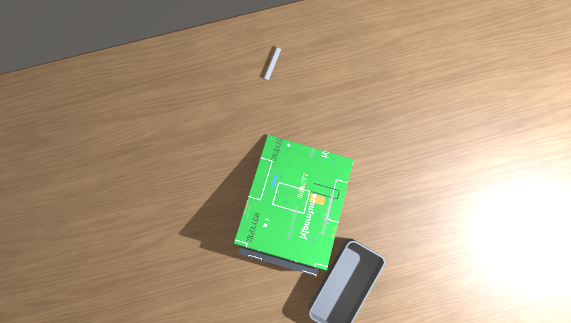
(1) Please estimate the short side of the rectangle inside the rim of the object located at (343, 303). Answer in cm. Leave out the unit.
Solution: 4
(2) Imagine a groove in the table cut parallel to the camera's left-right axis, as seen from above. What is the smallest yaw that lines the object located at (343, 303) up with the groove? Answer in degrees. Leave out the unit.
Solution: 60
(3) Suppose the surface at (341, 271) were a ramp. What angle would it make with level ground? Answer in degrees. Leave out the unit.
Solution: 0
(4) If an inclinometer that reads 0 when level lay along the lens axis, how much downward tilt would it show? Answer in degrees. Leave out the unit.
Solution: 88
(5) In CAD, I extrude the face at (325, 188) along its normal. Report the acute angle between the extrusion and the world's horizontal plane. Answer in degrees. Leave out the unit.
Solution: 69
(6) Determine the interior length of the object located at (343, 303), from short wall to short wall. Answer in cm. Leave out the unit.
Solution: 9
